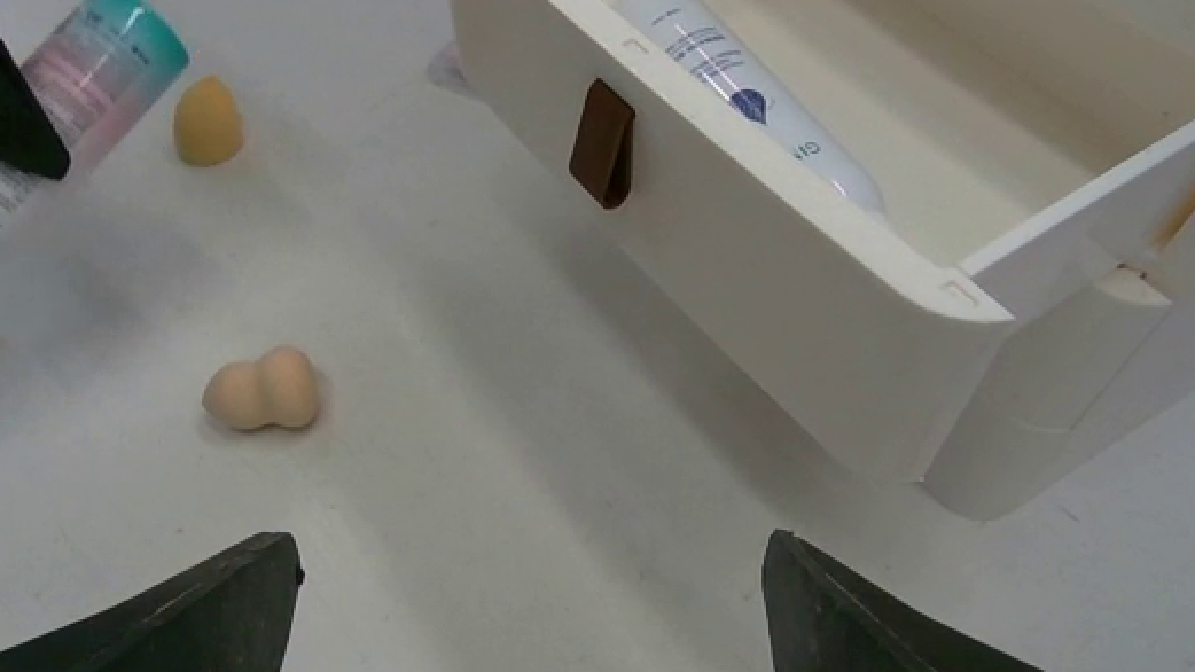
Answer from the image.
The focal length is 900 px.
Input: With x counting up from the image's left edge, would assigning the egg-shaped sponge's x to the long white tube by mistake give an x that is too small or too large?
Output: Too small
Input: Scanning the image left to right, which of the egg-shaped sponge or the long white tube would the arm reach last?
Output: The long white tube
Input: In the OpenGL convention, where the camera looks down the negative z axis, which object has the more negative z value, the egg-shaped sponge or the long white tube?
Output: The egg-shaped sponge
